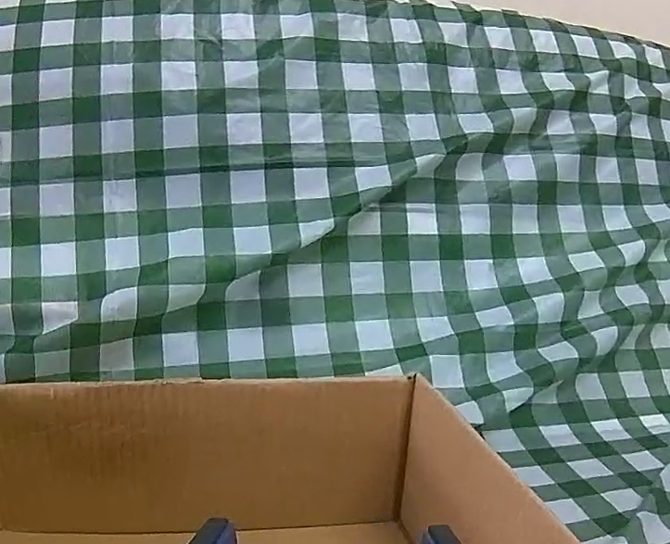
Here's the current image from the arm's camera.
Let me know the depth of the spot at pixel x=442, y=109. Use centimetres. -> 71.9 cm
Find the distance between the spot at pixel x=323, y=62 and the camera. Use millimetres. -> 698 mm
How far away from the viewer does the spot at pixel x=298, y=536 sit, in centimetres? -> 41.3 cm
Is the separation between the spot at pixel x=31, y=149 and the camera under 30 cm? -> No
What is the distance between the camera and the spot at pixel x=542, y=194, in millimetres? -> 738 mm
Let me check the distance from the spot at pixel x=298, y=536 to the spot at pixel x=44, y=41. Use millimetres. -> 529 mm
